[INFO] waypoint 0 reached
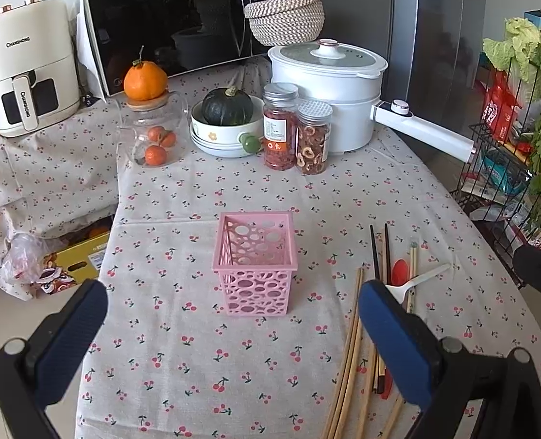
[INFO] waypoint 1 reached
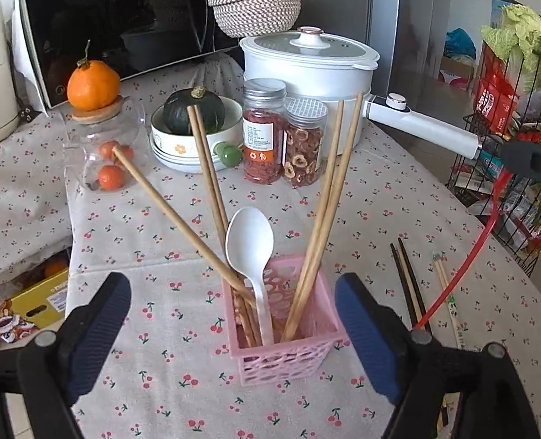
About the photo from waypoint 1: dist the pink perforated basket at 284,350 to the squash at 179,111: 367 mm.
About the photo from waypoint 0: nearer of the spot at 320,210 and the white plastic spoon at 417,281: The white plastic spoon at 417,281.
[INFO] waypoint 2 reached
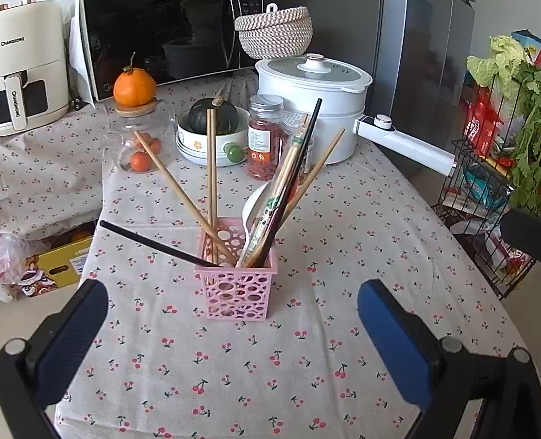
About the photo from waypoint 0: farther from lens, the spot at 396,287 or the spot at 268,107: The spot at 268,107.
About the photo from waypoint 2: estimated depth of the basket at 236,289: 294 mm.
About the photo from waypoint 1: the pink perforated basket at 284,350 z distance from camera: 176 mm.
